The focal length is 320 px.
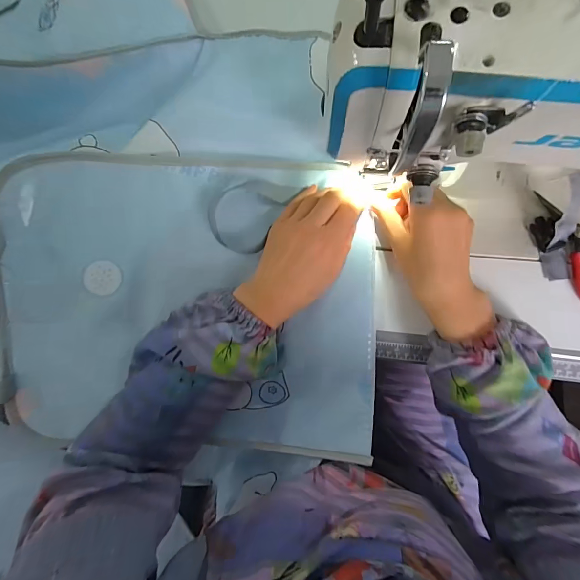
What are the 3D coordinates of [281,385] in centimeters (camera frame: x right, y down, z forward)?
(-0.9, 10.7, 38.4)

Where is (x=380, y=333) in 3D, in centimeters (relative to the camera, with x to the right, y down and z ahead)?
(10.1, 4.7, 36.5)

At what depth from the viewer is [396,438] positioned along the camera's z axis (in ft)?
1.601

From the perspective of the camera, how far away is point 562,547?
0.274m

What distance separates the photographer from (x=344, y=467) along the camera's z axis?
39.2 centimetres

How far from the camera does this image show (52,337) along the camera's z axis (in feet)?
1.242

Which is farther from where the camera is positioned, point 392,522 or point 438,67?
point 392,522

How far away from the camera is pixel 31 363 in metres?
0.377

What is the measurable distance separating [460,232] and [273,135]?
0.747ft

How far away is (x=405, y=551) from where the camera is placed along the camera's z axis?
0.282 metres

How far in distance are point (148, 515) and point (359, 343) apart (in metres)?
0.250

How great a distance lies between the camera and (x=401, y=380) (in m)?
0.507

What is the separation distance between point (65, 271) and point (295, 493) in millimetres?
344

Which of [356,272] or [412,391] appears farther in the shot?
[412,391]

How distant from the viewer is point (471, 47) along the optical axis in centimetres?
14.6

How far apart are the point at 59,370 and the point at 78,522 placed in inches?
7.06

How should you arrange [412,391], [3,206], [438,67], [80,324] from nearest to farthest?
[438,67] < [3,206] < [80,324] < [412,391]

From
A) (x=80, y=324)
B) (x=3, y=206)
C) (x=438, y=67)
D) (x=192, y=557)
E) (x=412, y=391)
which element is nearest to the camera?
(x=438, y=67)

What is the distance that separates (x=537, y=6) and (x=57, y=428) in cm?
54.6

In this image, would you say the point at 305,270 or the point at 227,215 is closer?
the point at 305,270

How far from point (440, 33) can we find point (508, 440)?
13.16 inches

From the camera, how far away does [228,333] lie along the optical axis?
312 mm

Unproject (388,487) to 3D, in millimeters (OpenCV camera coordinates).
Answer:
(114, 223, 395)
